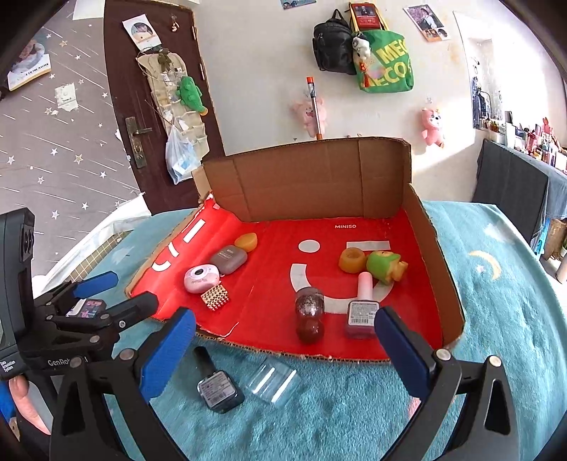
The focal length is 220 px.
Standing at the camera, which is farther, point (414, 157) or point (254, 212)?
point (414, 157)

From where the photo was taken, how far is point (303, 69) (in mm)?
976

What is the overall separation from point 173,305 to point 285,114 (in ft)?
4.314

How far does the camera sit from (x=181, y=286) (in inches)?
11.36

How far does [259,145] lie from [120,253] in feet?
3.900

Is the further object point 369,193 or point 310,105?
point 310,105

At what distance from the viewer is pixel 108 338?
3.51 inches

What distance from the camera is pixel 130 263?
1.337ft

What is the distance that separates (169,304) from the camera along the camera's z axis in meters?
0.264

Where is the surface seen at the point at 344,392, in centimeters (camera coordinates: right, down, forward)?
(5.3, 12.8, 15.4)

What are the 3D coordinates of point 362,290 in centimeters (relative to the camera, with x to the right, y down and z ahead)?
(8.4, 4.7, 22.0)

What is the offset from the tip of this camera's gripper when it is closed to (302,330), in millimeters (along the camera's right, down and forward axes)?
(16, 43, 65)

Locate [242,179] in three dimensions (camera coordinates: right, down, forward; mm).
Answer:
(-75, -122, 376)

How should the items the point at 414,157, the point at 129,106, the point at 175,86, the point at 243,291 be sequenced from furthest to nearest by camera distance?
the point at 414,157 > the point at 175,86 > the point at 129,106 > the point at 243,291

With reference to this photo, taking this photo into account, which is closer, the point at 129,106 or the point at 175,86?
the point at 129,106

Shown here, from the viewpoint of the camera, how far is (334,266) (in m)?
0.284

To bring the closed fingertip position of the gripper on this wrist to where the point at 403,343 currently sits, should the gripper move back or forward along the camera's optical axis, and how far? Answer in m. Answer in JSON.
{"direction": "back", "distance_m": 0.055}

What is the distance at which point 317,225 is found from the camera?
368 millimetres

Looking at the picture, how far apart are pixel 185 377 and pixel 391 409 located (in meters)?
0.207

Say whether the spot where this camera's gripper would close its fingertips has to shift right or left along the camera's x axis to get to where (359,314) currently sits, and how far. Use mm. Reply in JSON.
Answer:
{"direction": "right", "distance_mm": 71}

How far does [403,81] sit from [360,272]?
1.167m

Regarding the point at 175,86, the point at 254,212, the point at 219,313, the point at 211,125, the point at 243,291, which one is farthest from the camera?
the point at 211,125

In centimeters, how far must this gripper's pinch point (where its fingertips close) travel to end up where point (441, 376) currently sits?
9.6

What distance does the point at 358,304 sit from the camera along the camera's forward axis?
201mm

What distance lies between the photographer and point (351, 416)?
134mm

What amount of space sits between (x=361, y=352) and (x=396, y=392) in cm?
5.4

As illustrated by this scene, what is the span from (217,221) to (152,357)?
353mm
